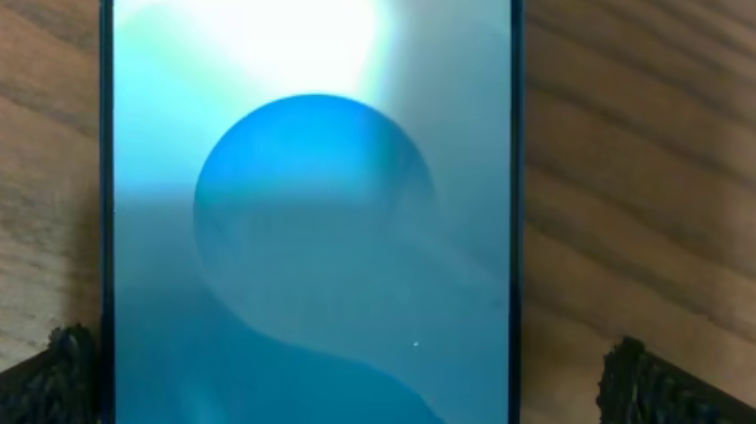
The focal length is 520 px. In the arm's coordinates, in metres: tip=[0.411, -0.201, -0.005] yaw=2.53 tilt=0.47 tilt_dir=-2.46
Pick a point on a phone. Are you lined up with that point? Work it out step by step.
Phone: at (312, 225)
Where the gripper would land: (346, 378)
Gap right in the picture ≈ -0.006 m
Gap up in the picture ≈ 0.028 m
Picture right, in the arm's axes = (cos(yaw), sin(yaw)) = (cos(2.53), sin(2.53)) = (-0.819, 0.574)
Picture up, in the arm's axes = (-sin(yaw), cos(yaw)) = (-0.574, -0.819)
Move = gap right × picture right + gap up × picture up = -0.006 × (-0.819, 0.574) + 0.028 × (-0.574, -0.819) = (-0.011, -0.026) m
Target = tip + move = (0.411, -0.201) + (-0.011, -0.026) = (0.400, -0.227) m
Distance to move = √((-0.011)² + (-0.026)²) = 0.028 m
Lined up (within 0.02 m)? 0.028 ≥ 0.02, so no
